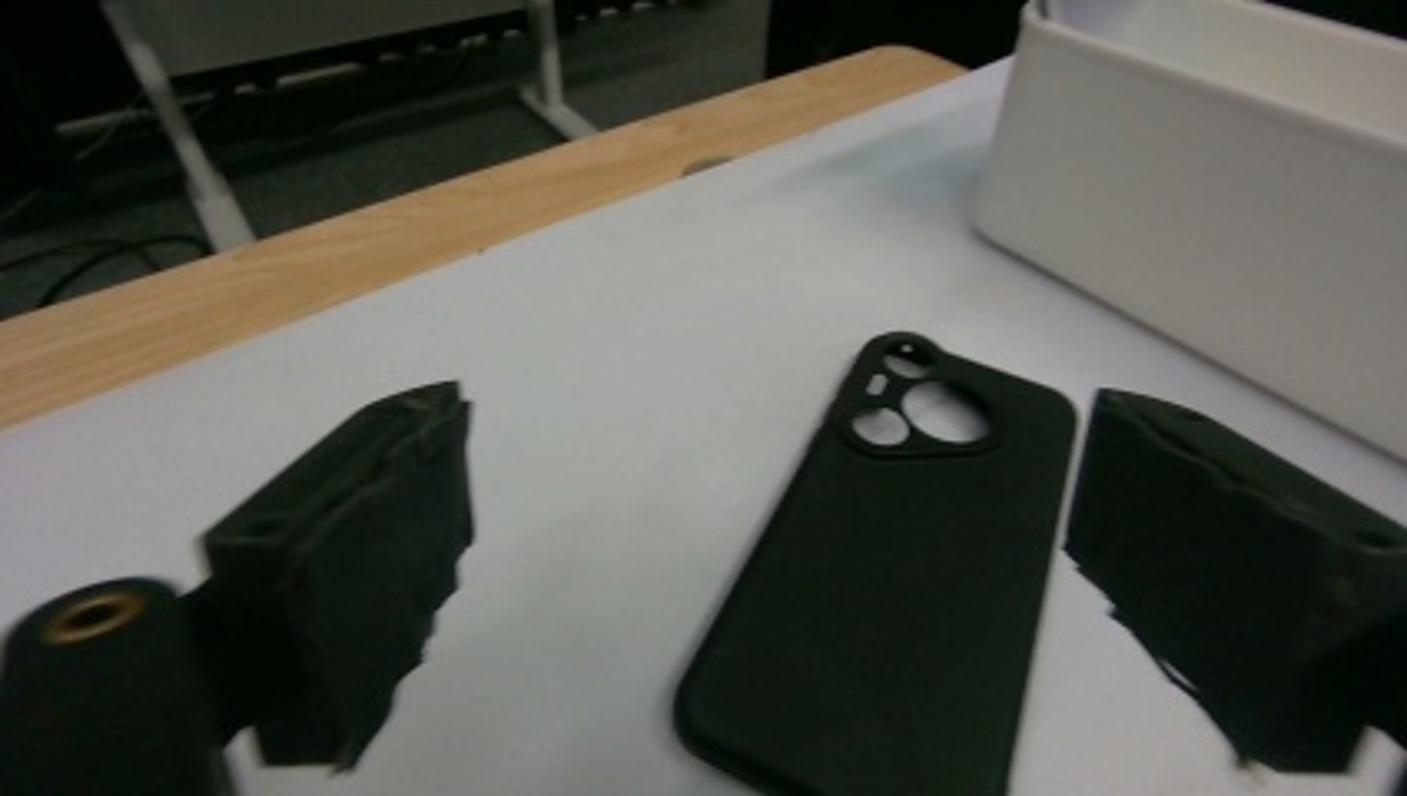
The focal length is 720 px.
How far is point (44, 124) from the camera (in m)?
1.168
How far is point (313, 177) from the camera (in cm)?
151.7
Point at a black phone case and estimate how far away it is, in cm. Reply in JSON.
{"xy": [851, 688], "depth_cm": 17.4}
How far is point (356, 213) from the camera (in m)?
0.357
